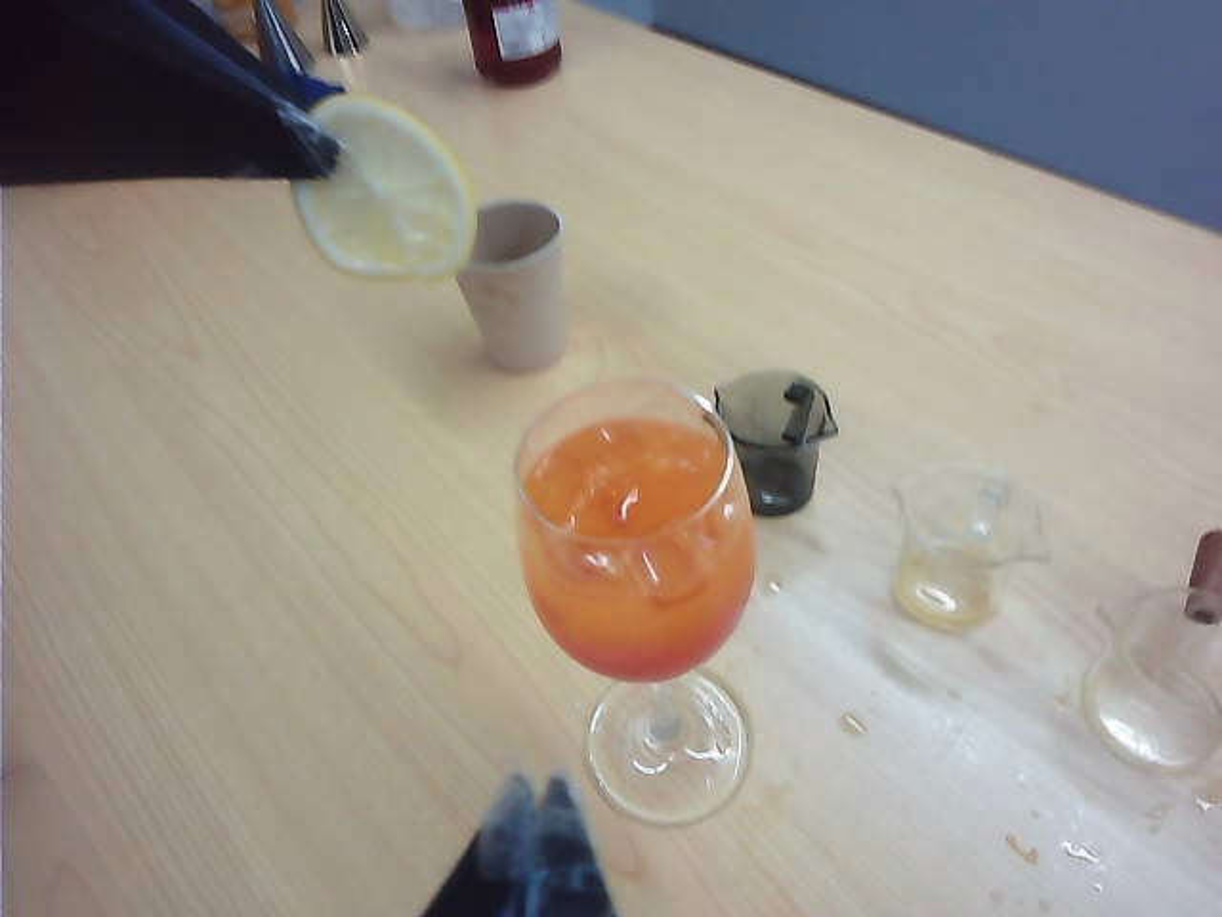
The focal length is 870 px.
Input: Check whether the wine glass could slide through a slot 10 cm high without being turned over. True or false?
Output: false
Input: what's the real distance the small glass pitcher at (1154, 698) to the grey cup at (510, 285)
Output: around 39.0 cm
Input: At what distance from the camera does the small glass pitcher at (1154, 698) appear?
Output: around 38.9 cm
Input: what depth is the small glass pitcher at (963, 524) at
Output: around 46.3 cm
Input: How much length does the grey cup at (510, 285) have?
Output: around 10.7 cm
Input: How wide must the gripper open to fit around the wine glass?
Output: around 6.6 cm
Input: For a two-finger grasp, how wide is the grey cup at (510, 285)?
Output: around 6.1 cm
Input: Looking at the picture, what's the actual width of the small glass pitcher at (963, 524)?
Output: around 7.0 cm
